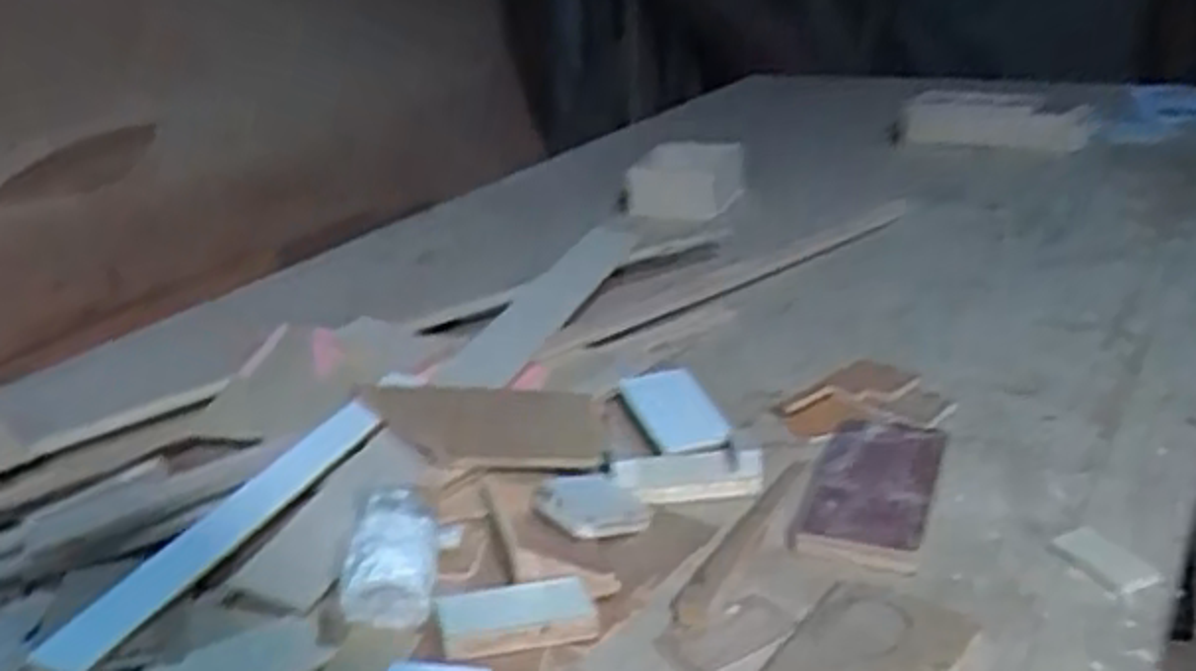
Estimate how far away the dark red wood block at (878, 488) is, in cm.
88.6
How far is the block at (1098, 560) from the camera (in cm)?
79.9
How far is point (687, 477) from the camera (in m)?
0.908
